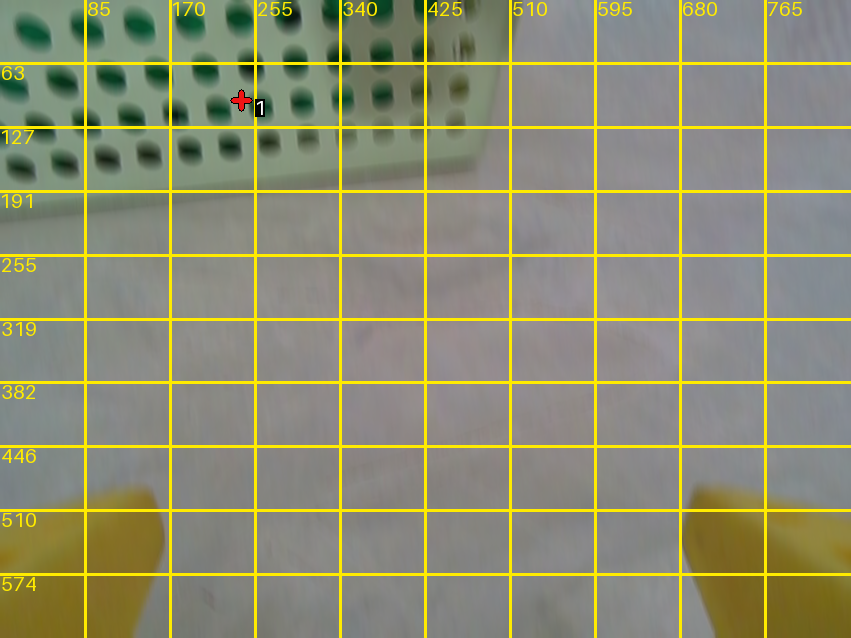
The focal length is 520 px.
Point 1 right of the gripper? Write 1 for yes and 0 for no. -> 0
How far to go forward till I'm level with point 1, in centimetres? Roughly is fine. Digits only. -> 12
